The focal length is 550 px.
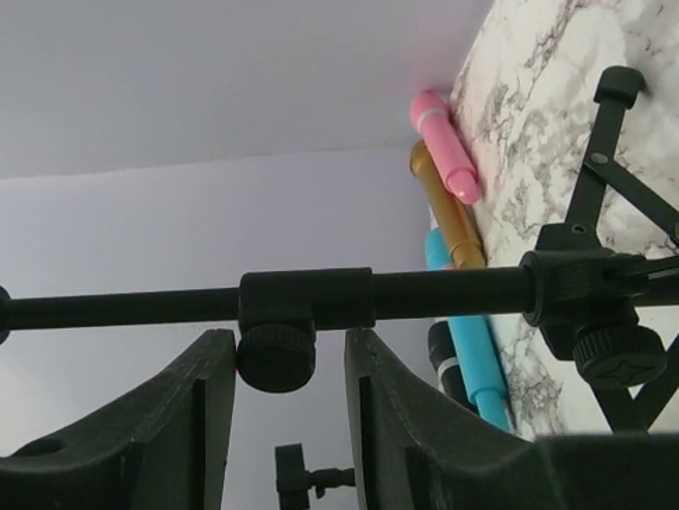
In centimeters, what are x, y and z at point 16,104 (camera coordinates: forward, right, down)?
(62.1, -37.7, -17.6)

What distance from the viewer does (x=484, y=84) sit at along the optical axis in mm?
498

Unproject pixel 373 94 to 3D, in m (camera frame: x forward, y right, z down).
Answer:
(0.675, 0.041, -0.196)

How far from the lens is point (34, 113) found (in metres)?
0.659

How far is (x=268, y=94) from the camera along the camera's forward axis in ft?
2.151

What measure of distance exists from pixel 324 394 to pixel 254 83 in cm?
51.0

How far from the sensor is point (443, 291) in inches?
6.40

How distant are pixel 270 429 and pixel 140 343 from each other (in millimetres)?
264

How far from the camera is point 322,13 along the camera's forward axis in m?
0.475

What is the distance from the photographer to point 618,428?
17.9cm

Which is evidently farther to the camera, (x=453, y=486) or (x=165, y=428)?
(x=165, y=428)

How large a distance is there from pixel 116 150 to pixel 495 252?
605 mm

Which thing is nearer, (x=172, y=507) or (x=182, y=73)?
(x=172, y=507)

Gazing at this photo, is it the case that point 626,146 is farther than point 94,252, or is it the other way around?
point 94,252

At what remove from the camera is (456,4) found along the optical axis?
0.470 m

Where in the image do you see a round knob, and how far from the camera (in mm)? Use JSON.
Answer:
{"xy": [277, 357], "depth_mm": 144}

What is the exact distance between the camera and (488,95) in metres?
0.483

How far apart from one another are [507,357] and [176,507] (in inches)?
16.22
